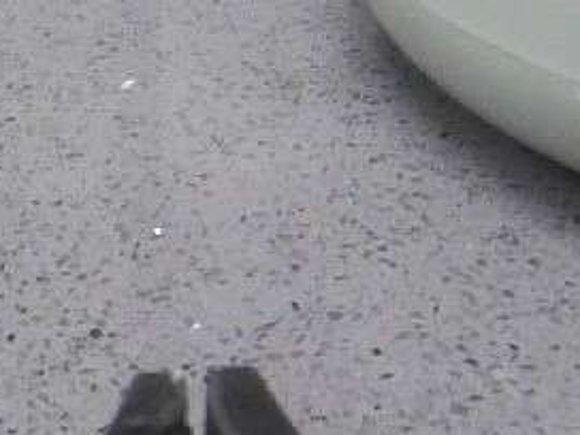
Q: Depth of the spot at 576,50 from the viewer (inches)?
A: Approximately 7.5 in
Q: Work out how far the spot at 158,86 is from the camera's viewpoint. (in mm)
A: Approximately 271 mm
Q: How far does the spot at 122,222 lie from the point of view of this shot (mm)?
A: Approximately 222 mm
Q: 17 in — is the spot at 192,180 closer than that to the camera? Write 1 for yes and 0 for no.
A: 1
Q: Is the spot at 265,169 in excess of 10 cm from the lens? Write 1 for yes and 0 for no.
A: 1
